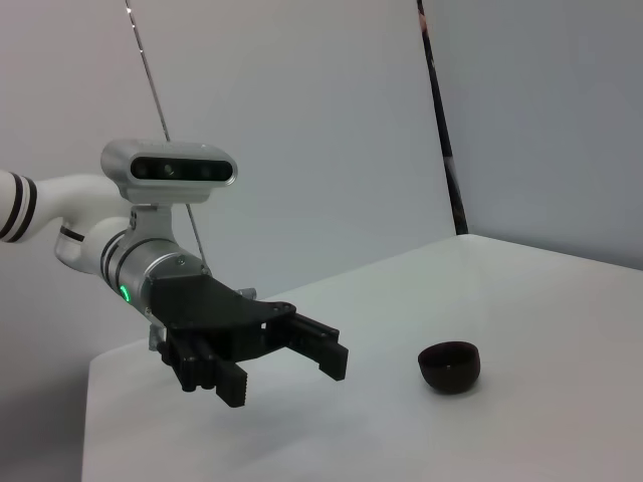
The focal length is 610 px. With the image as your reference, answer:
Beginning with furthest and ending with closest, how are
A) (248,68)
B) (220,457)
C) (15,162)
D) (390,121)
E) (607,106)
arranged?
(390,121) → (248,68) → (15,162) → (607,106) → (220,457)

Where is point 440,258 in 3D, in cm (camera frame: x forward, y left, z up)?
(88.3, -16.3, -2.4)

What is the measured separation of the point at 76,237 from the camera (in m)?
0.549

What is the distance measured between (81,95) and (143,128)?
8.0 cm

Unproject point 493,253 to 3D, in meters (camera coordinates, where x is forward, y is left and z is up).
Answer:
(0.853, -0.232, -0.016)

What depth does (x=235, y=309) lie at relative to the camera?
43.4cm

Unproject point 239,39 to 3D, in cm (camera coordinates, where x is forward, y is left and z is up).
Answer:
(81.2, 11.7, 26.9)

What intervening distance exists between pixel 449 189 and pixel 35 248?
1.973ft

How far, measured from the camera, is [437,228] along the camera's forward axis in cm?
97.2

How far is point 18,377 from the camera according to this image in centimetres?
78.7

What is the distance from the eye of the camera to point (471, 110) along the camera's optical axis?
88.4 cm

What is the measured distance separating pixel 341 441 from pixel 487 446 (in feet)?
0.368

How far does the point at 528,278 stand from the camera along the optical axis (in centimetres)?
72.6

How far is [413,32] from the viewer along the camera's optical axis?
896 millimetres

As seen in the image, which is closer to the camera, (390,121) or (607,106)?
(607,106)

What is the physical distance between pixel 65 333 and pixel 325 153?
1.403 ft

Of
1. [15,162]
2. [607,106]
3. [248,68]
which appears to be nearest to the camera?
[607,106]

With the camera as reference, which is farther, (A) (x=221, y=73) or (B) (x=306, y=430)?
(A) (x=221, y=73)

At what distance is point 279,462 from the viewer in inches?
18.34

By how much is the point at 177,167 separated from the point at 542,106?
0.485 metres

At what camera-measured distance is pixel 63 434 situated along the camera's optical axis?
32.21 inches

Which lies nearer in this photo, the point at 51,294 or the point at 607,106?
the point at 607,106

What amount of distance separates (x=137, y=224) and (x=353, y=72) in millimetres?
478
